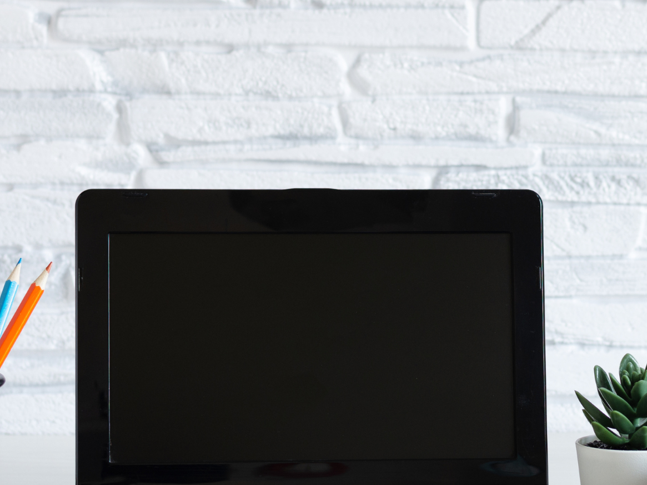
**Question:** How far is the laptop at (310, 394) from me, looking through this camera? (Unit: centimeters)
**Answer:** 86.2 cm from the camera.

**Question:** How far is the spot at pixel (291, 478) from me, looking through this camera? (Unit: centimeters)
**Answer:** 85.2 cm from the camera.

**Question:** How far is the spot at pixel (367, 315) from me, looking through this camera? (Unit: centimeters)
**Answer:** 87.1 cm from the camera.

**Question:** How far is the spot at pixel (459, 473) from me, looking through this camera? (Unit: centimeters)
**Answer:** 85.8 cm from the camera.

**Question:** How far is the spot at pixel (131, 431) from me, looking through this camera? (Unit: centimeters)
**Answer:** 84.7 cm from the camera.

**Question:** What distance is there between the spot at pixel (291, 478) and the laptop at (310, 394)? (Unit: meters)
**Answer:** ~0.048 m

